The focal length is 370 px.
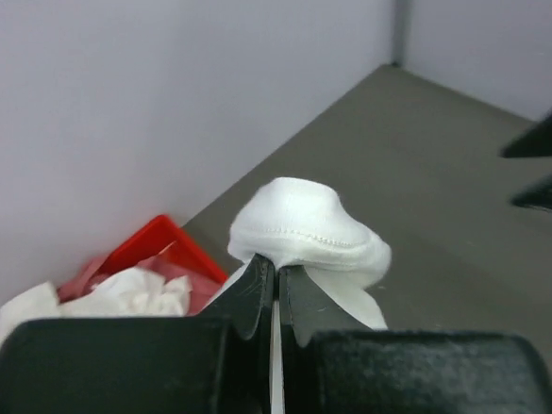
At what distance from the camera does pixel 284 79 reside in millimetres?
784

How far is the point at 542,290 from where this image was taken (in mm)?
595

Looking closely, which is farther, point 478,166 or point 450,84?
point 450,84

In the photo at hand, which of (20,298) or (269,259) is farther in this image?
(20,298)

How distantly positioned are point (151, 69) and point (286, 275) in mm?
560

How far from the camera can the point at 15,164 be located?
1.690 ft

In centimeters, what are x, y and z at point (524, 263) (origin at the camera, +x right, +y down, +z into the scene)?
(42.4, 9.7, 62.5)

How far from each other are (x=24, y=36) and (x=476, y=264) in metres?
0.753

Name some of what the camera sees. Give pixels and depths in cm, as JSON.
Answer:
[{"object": "hemmed cloth", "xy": [306, 234], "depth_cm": 12.4}]

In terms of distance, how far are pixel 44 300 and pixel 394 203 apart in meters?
0.657

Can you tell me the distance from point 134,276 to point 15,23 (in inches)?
15.77

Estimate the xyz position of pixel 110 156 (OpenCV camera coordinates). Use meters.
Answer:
(-0.274, -0.085, 0.608)

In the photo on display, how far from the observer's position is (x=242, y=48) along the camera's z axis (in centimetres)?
67.1

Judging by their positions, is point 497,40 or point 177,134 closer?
point 177,134

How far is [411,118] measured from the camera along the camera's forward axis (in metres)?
0.861

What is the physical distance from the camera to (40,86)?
1.589ft

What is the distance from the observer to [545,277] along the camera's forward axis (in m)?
0.605

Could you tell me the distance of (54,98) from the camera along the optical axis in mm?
503
